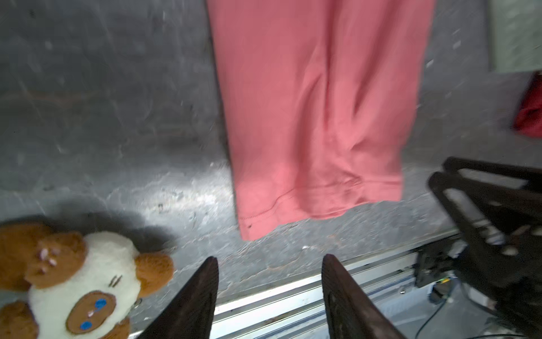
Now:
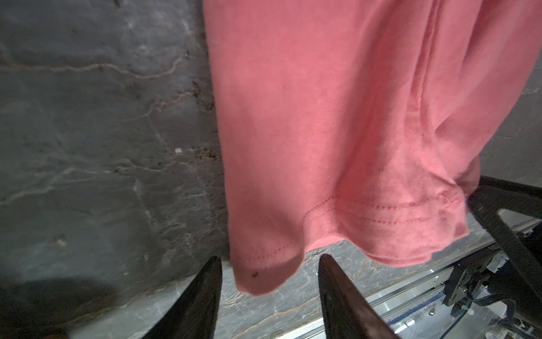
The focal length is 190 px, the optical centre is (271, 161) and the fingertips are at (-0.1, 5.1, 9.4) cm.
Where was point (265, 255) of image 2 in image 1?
[255, 215]
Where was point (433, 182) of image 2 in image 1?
[343, 175]
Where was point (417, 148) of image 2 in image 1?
[333, 157]
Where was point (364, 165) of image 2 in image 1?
[305, 168]
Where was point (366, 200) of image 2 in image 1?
[305, 185]
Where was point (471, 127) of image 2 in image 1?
[381, 144]
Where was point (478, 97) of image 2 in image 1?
[377, 127]
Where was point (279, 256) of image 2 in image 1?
[263, 217]
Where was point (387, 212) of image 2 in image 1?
[314, 190]
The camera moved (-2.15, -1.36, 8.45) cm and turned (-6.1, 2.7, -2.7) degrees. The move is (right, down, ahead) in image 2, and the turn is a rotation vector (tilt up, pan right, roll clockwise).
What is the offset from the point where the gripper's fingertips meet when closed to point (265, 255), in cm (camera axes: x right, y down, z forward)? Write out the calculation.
Same point in image 1: (255, 215)
Lens distortion: small
With the camera's turn undone = (255, 215) rotated by (6.1, -2.7, 2.7) degrees = (244, 193)
Parallax in y = 193 - 255 = -62 px
Pixels from centre = 193 - 161 = 32 px
Depth = (focal length * move down - pixels from centre * move ahead) / parallax = (190 * (-1.36) - 32 * 8.45) / (-62) = (-258.4 - 270.4) / (-62) = -528.8 / (-62) = 8.5 cm
Right of the camera ~ -0.3 cm
Down from the camera ~ 3.9 cm
Offset = (right, down, depth) - fingertips = (-0.3, 3.9, 8.5) - (-0.1, 5.1, 9.4) = (-0.2, -1.2, -0.9) cm
Between the fingers? maybe
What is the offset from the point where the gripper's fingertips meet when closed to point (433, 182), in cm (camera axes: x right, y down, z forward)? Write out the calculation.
Same point in image 1: (343, 175)
Lens distortion: small
With the camera's turn undone = (343, 175) rotated by (6.1, -2.7, 2.7) degrees = (332, 158)
Parallax in x = 332 - 433 = -101 px
Pixels from centre = 332 - 271 = 61 px
Depth = (focal length * move right - pixels from centre * move ahead) / parallax = (190 * (-2.15) - 61 * 8.45) / (-101) = (-408.5 - 515.45) / (-101) = -923.95 / (-101) = 9.1 cm
Right of the camera = (x - centre x) * depth / focal length = (433 - 271) * 9.1 / 190 = 7.8 cm
Down from the camera = (y - centre y) * depth / focal length = (182 - 161) * 9.1 / 190 = 1.0 cm
Offset = (right, down, depth) - fingertips = (7.8, 1.0, 9.1) - (-0.1, 5.1, 9.4) = (7.9, -4.1, -0.3) cm
Between the fingers? no
